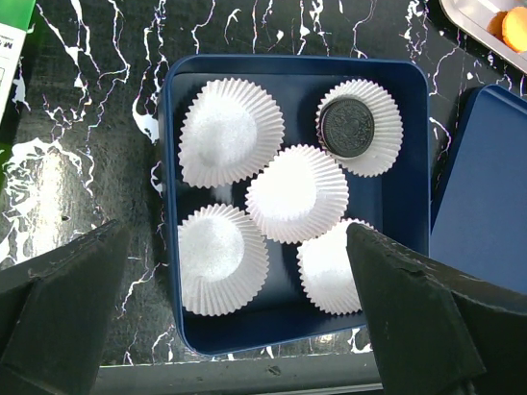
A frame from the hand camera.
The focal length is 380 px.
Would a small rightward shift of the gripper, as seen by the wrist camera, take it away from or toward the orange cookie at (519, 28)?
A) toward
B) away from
A)
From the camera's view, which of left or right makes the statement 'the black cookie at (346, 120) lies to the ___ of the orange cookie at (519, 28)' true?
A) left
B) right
A)
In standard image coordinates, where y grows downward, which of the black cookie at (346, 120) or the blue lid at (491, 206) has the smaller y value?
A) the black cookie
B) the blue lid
A)
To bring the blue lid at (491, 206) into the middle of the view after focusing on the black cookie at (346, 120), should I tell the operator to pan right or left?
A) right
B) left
A)
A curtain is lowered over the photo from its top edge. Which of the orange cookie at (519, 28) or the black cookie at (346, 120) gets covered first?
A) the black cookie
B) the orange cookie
B)
